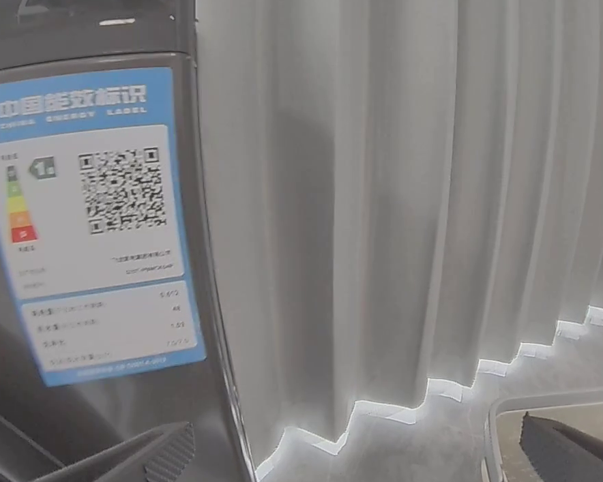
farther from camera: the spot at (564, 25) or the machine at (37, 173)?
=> The spot at (564, 25) is more distant.
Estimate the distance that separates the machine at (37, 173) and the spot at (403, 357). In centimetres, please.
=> Around 82.1 centimetres.
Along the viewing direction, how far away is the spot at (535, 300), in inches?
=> About 37.8 inches from the camera.
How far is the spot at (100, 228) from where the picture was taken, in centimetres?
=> Its depth is about 11.0 centimetres.
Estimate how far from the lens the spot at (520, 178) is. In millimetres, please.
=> 786 millimetres from the camera.
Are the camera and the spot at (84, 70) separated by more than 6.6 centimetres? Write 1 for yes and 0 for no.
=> 1
